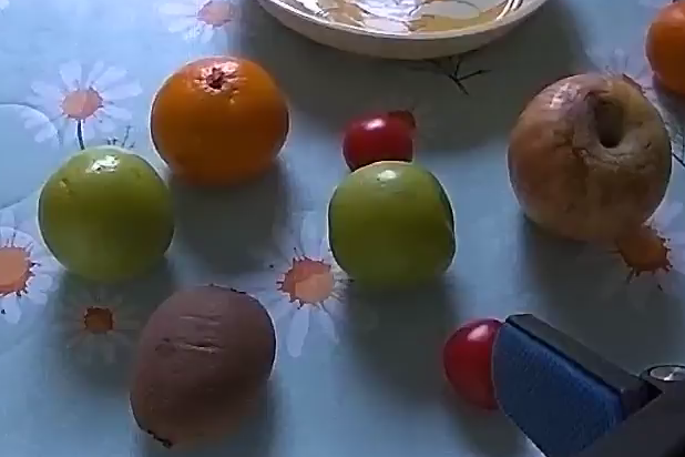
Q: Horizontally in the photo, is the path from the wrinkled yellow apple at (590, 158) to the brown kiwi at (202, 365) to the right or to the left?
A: left
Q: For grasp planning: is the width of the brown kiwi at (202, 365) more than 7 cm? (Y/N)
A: N
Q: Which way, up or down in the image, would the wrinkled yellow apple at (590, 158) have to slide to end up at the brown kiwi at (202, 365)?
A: down
